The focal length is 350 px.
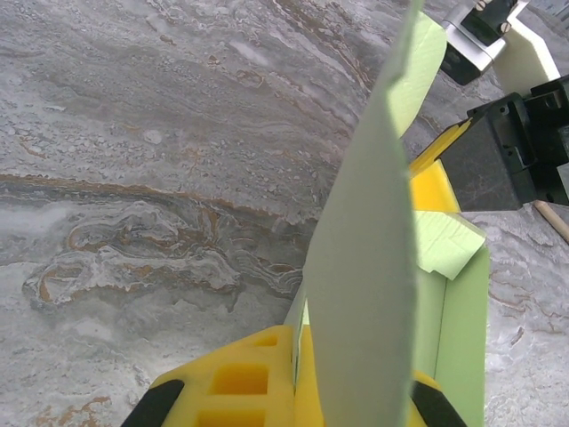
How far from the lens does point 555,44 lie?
59.8cm

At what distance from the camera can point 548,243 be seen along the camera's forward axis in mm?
364

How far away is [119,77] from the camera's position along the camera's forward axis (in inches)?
8.73

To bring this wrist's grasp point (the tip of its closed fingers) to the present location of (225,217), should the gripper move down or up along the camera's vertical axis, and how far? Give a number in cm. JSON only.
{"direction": "up", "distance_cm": 3.3}

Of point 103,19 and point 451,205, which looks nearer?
point 451,205

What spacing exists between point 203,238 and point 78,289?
0.223 ft

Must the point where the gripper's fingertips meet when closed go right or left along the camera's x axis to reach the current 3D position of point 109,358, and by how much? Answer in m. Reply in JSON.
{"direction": "left", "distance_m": 0.087}

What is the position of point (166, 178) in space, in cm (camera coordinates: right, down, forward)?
(-7.4, -2.2, 21.1)

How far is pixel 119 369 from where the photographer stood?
166 millimetres

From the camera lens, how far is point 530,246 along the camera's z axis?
347 millimetres

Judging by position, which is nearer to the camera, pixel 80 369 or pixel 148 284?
pixel 80 369

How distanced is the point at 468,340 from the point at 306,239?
4.85 inches

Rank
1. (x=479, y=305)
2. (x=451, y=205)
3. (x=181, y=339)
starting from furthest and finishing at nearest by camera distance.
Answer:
(x=479, y=305) > (x=451, y=205) > (x=181, y=339)

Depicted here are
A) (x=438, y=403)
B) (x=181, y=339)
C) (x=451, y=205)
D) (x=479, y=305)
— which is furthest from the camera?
(x=479, y=305)

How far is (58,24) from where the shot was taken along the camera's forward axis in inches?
8.54

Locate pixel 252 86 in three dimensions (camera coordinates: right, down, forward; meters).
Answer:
(-0.028, -0.098, 0.267)

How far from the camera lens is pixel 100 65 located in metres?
0.219

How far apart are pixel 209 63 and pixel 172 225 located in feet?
0.428

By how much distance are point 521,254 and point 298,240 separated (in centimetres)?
24.3

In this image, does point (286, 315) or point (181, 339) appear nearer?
point (181, 339)

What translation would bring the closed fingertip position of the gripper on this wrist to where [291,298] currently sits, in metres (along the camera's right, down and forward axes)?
(0.000, 0.018, 0.125)

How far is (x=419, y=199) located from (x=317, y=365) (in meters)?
0.177

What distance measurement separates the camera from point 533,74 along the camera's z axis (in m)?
0.204

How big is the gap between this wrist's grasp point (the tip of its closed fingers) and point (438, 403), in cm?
4.4

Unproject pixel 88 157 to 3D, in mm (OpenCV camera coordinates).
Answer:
(-113, -32, 196)

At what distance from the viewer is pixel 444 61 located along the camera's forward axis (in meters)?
0.231

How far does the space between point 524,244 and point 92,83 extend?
1.298 feet
